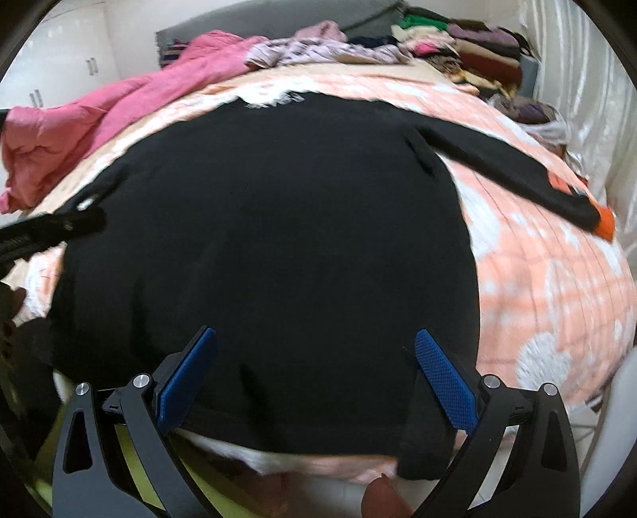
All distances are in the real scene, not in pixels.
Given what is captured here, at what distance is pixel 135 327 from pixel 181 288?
46 millimetres

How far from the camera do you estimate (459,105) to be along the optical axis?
37.5cm

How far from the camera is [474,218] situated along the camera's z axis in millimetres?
165

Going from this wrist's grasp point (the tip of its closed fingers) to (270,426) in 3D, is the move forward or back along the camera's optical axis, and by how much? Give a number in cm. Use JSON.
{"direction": "back", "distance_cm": 3.0}

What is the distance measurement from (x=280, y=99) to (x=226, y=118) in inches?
3.76

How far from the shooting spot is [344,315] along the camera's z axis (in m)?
0.129

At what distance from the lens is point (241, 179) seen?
0.201 meters

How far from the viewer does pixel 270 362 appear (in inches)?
4.60

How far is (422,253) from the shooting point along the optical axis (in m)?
0.145

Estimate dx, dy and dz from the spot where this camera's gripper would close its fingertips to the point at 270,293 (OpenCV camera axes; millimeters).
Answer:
(-28, -18, 9)

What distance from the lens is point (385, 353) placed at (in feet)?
0.377

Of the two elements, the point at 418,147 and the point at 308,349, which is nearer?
the point at 308,349

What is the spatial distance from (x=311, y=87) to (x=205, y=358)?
0.546m

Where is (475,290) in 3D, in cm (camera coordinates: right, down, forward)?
(9.7, 1.8, 12.6)

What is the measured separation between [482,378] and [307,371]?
8.1 centimetres

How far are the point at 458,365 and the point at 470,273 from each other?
0.080 m

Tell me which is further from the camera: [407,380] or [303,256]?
[303,256]

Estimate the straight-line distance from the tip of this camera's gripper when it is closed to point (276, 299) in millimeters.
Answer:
29

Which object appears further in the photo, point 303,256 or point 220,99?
point 220,99

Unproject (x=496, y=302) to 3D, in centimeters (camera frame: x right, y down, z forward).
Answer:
(11.7, 2.6, 12.7)

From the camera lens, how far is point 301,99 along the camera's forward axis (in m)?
0.334

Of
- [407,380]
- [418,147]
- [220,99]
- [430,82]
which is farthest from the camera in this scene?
[430,82]

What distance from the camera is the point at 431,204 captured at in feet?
0.548

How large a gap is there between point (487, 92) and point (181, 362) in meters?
1.897

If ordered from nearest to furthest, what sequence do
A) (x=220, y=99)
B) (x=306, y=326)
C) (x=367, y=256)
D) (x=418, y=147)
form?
(x=306, y=326) < (x=367, y=256) < (x=418, y=147) < (x=220, y=99)

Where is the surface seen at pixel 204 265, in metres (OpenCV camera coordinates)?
(-0.075, 0.003, 0.152)

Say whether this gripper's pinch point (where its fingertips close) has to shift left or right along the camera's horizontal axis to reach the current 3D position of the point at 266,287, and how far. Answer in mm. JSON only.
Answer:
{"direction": "left", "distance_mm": 31}
